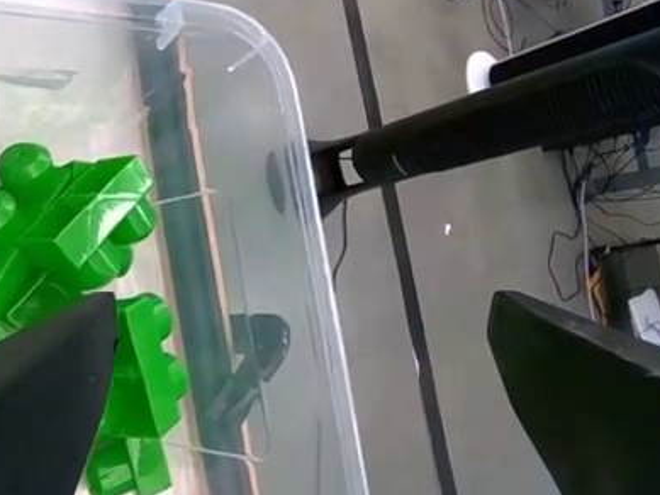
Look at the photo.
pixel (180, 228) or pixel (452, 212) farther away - Pixel (452, 212)
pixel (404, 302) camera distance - 1.80m
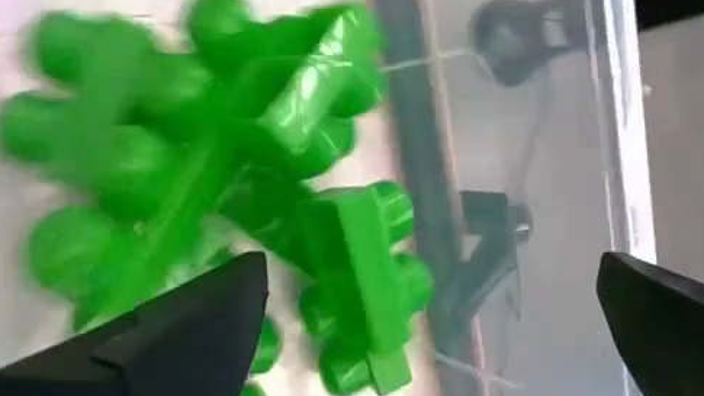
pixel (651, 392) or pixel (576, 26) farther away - Pixel (576, 26)
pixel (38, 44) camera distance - 0.17m
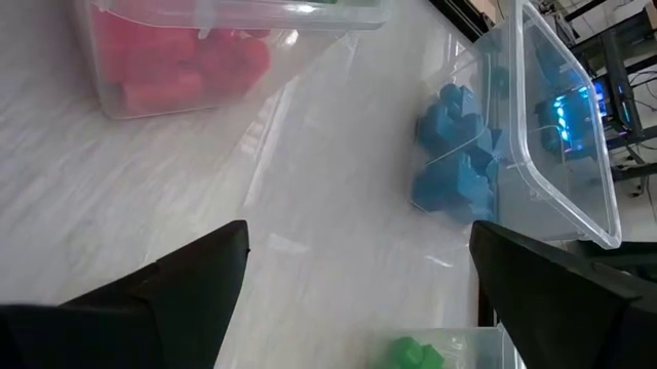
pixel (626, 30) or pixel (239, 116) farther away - Pixel (626, 30)
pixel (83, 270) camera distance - 0.21m
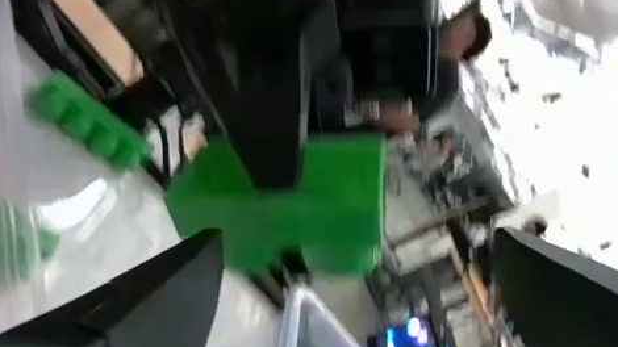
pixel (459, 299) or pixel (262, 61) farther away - Pixel (459, 299)
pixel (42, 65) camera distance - 0.46m
